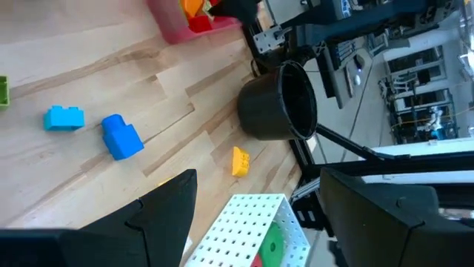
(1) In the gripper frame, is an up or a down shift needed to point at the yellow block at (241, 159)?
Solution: down
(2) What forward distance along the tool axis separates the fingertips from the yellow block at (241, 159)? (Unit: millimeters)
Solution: 373
